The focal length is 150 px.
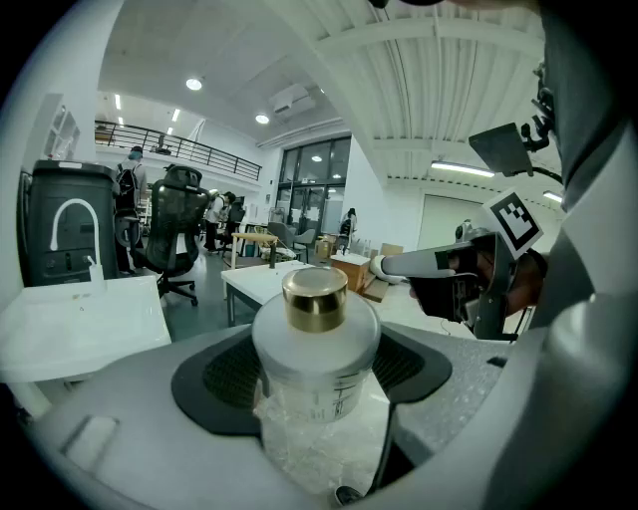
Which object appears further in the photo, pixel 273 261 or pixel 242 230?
pixel 242 230

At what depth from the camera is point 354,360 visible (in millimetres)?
73

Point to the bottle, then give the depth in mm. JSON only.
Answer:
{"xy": [316, 339], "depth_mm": 77}

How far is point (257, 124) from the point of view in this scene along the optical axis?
4844 millimetres

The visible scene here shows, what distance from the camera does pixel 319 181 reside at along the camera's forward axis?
17.170 feet

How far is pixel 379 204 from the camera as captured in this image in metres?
4.114

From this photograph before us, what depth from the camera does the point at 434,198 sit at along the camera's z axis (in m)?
3.413

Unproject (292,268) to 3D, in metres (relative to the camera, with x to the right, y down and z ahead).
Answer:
(-0.200, 0.122, 1.139)

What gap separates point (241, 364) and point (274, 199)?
687.2 centimetres

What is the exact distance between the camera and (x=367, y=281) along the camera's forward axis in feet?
9.443

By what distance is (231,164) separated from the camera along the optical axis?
5.173 meters

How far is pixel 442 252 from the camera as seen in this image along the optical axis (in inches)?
5.30

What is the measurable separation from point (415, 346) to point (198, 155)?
6867 millimetres

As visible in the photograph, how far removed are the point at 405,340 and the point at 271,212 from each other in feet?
20.926

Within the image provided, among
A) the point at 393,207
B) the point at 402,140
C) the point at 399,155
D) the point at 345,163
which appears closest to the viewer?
the point at 402,140

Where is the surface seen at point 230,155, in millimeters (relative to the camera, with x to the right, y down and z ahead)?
(-3536, -3904, 4963)

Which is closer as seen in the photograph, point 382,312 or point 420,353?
point 420,353

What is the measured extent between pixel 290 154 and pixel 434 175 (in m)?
5.570
